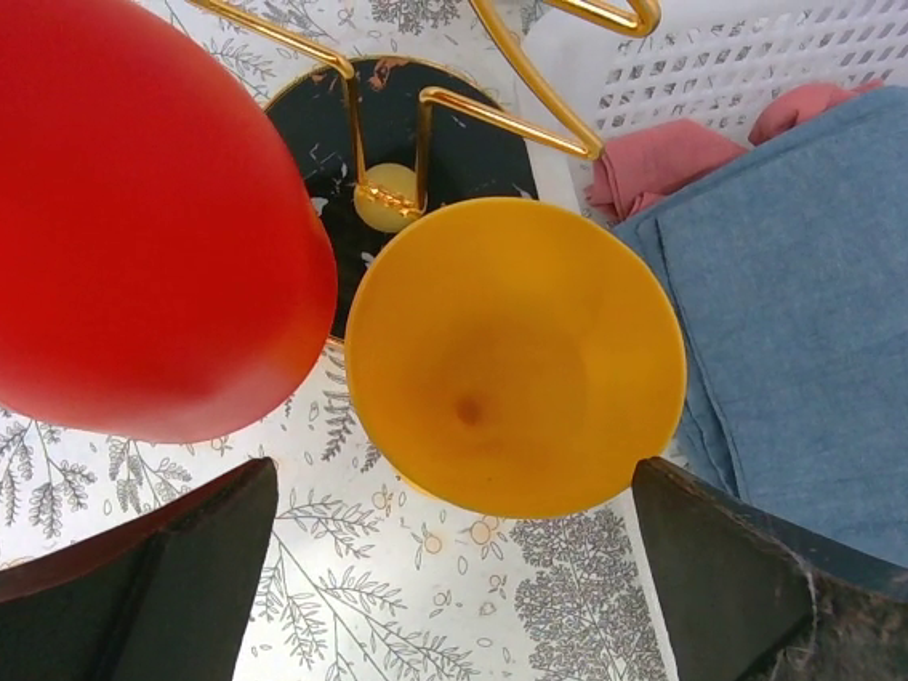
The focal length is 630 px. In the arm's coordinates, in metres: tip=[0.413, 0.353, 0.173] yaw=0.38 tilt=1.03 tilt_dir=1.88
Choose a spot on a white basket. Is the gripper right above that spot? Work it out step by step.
White basket: at (718, 60)
Where the gripper would land: (423, 480)
Offset right in the image ≈ 0.124 m
Offset up in the image ≈ 0.182 m
Image right, in the arm's axes = (cos(yaw), sin(yaw)) = (cos(0.38), sin(0.38)) = (0.929, 0.371)
Image up, in the arm's axes = (-sin(yaw), cos(yaw)) = (-0.371, 0.929)
Move = offset right * image right + offset up * image up = 0.124 * (0.929, 0.371) + 0.182 * (-0.371, 0.929) = (0.048, 0.215) m
Goal = tip + move = (0.413, 0.353) + (0.048, 0.215) = (0.461, 0.568) m
Length of the move = sqrt(0.048^2 + 0.215^2) = 0.220 m
Lined up (within 0.02 m)? 0.220 >= 0.02, so no
